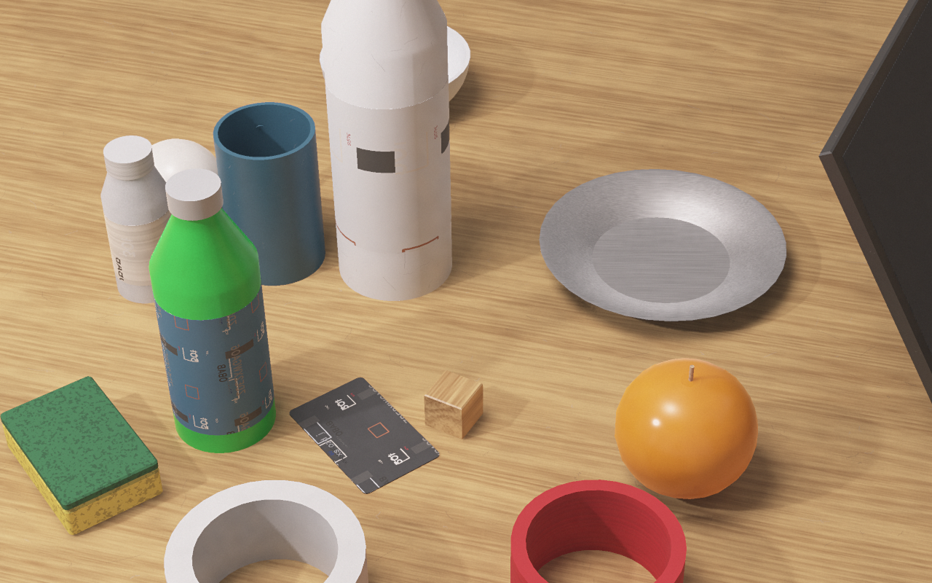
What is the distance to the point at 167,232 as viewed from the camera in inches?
37.01

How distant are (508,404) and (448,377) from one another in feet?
0.147

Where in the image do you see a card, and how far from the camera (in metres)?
(364, 435), 1.024 metres

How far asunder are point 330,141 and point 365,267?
0.293 ft

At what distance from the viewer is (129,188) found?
3.509ft

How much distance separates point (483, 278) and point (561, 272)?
5.6cm

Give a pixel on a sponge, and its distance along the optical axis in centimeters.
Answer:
(81, 454), 97.7 centimeters

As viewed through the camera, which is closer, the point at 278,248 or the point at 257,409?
the point at 257,409

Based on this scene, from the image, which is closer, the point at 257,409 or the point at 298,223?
the point at 257,409

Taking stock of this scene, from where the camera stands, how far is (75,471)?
967 mm

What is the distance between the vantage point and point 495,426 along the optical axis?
1.030 meters

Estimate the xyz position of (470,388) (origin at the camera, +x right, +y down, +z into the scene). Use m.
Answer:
(0.003, 0.058, 1.018)

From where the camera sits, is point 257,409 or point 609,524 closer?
point 609,524

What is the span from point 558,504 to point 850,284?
1.030 feet

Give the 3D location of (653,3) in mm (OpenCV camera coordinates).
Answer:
(155, -238, 1411)

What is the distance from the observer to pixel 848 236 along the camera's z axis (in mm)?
1169

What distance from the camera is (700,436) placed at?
93.4 centimetres

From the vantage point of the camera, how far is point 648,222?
3.860ft

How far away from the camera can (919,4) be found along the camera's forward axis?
105.0cm
